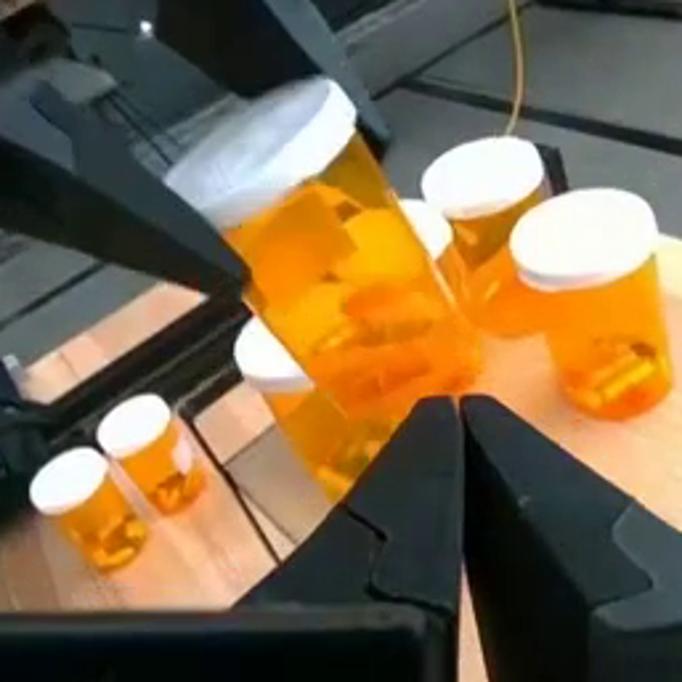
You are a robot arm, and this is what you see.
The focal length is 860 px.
Query: How far away from the viewer does the orange medicine bottle at (585, 242) sit?
Result: 266 mm.
Query: 20 mm wide hole, the orange medicine bottle at (585, 242) pass or not
Result: No.
Query: What's the physical length of the orange medicine bottle at (585, 242)?
Result: 74 mm.
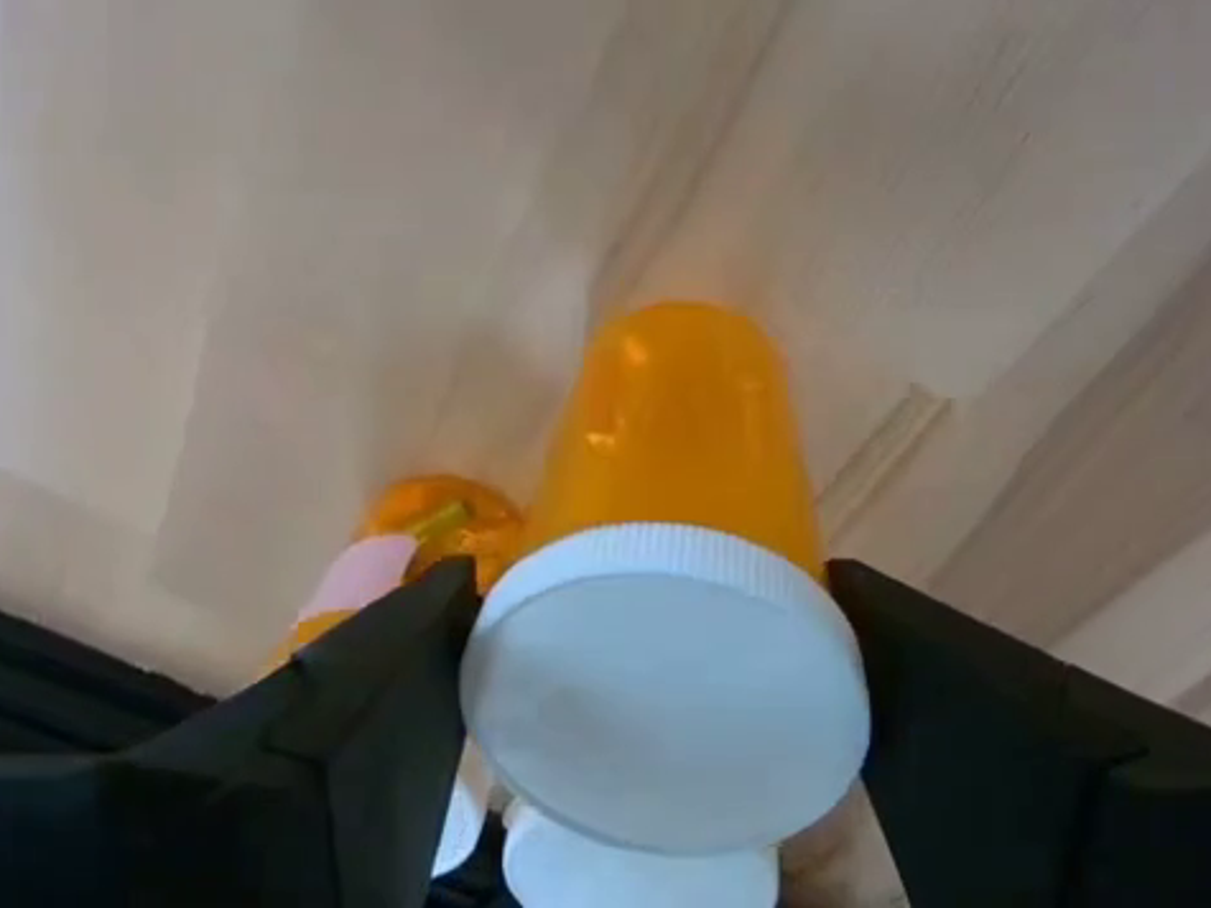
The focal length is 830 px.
Query: How far away from the viewer does the white cap at (666, 689) sit?
Result: 82 mm.
Query: 70 mm wide hole, the white cap at (666, 689) pass or not
Result: Yes.
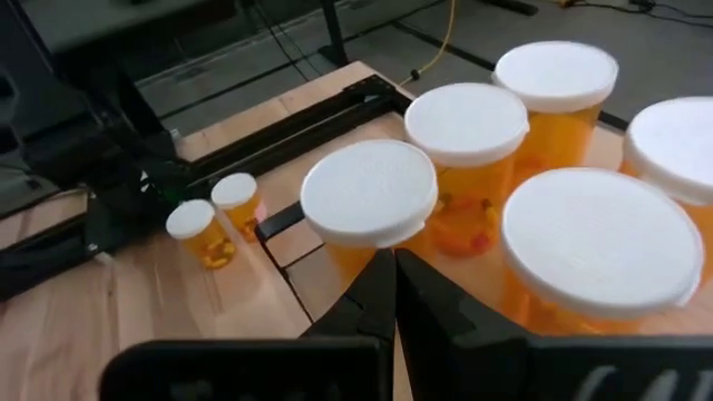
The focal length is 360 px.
Query: How far away from the viewer does the white cap at (370, 187) sit?
Result: 115 mm.
